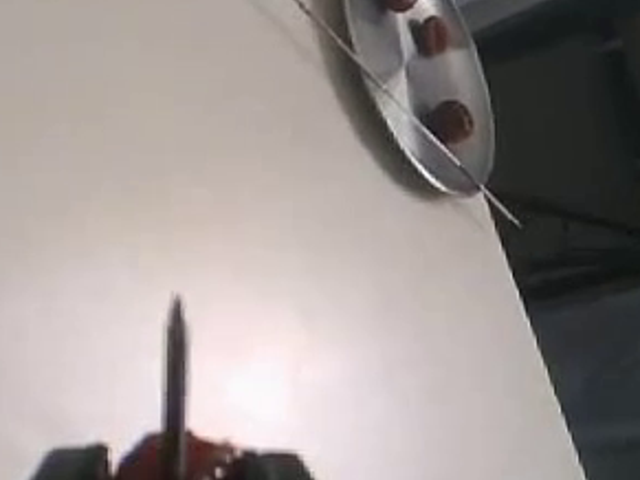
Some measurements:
Checking the spot at pixel (x=623, y=243) against the spot at pixel (x=599, y=168), the farther from the camera turns out to be the spot at pixel (x=599, y=168).
The spot at pixel (x=612, y=175) sits 3.5 m from the camera.
The estimated distance from the spot at pixel (x=232, y=97) to the spot at pixel (x=531, y=287) is 2.0 m.
